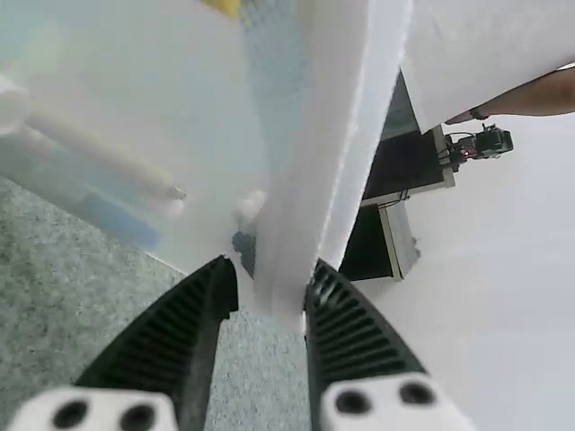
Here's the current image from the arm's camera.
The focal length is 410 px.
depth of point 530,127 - 165.4 centimetres
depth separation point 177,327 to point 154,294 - 21.5 centimetres
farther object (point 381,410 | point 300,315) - point 300,315
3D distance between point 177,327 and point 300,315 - 3.7 centimetres
